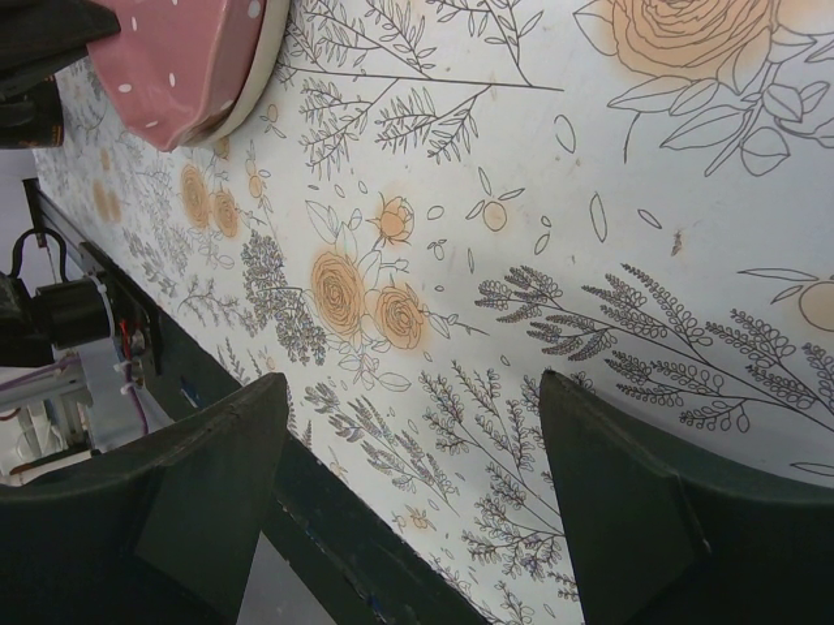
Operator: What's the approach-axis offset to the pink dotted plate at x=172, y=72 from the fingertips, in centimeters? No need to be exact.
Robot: roughly 17 centimeters
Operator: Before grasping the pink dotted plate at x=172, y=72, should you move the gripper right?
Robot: no
